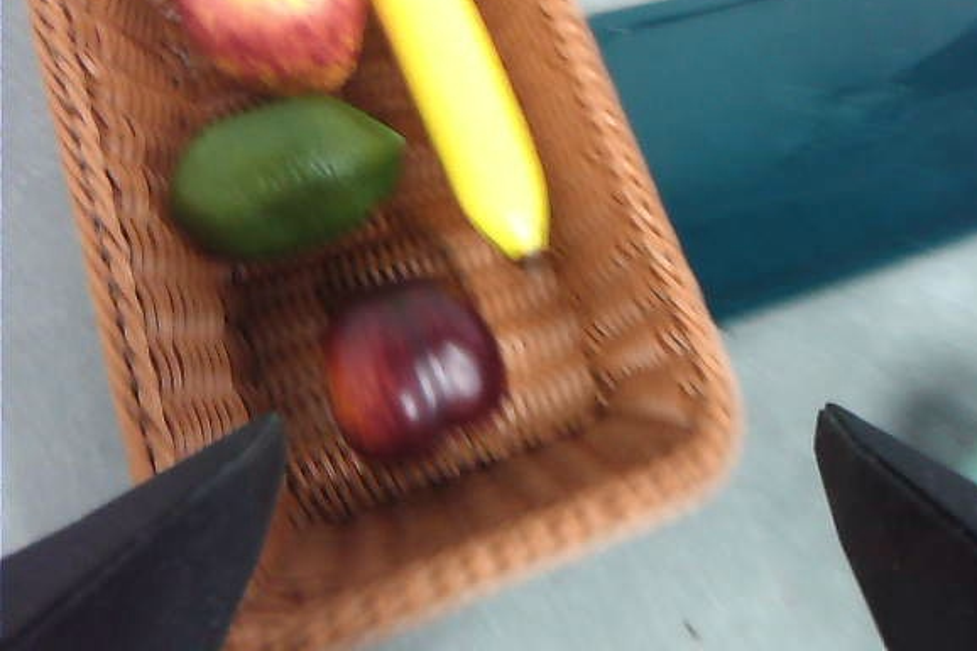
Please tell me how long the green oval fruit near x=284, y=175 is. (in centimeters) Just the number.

8.6

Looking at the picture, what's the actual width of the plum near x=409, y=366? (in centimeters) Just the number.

5.7

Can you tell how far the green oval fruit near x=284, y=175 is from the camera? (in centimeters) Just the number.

27.4

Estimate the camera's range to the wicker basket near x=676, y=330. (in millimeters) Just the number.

284

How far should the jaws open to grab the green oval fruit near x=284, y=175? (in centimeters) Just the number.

5.5

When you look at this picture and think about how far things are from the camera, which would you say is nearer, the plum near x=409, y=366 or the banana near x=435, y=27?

plum

